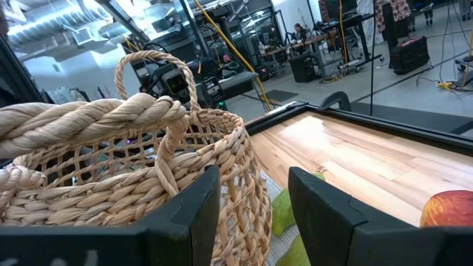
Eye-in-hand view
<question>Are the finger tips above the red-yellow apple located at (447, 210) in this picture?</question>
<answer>Yes.</answer>
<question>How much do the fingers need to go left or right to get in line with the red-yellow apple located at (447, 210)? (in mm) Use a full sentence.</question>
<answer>The lateral offset of the red-yellow apple located at (447, 210) from the gripper fingertips is 172 mm right.</answer>
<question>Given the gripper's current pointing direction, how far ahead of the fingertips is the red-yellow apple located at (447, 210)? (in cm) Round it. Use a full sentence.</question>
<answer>Only counting the approach direction, the red-yellow apple located at (447, 210) is forward of the fingertip plane by 7 cm.</answer>
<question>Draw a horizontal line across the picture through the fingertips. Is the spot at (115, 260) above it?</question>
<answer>No.</answer>
